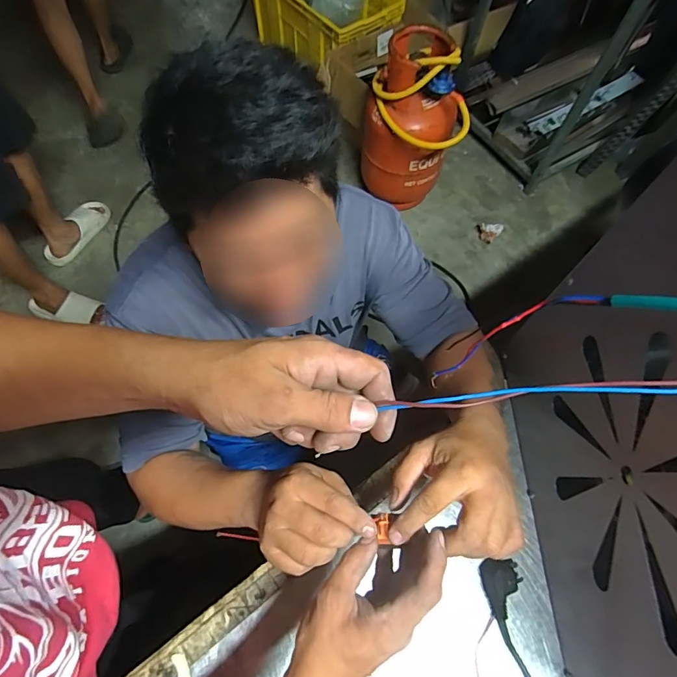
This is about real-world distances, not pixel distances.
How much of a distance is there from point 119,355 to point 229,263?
242 mm

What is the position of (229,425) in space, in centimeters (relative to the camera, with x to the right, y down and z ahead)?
(-6.2, 4.9, 24.9)

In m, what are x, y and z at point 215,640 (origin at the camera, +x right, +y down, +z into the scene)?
(-0.138, 0.339, 0.493)

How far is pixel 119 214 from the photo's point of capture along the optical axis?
1795mm

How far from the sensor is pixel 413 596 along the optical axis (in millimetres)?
327

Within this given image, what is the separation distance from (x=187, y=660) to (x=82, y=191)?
73.70 inches

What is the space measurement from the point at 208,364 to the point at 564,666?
53.1 centimetres

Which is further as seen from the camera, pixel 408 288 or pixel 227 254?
pixel 408 288

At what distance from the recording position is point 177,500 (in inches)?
21.08

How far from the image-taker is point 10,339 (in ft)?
0.84

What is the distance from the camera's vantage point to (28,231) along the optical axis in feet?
5.37

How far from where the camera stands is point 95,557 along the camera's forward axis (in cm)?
49.2

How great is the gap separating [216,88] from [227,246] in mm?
148

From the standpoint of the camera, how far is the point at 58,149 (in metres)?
1.97

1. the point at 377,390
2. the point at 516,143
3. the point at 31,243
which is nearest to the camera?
the point at 377,390

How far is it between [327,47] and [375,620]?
6.520ft

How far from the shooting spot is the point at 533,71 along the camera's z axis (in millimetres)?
1931

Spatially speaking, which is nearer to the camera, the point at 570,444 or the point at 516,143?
the point at 570,444

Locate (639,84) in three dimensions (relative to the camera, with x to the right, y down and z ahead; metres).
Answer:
(1.366, -1.154, 1.990)

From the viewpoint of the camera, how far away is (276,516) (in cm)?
38.5

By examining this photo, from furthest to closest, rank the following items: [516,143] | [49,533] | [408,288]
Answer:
[516,143] > [408,288] > [49,533]

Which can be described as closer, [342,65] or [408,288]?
[408,288]

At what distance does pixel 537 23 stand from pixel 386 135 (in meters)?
0.50
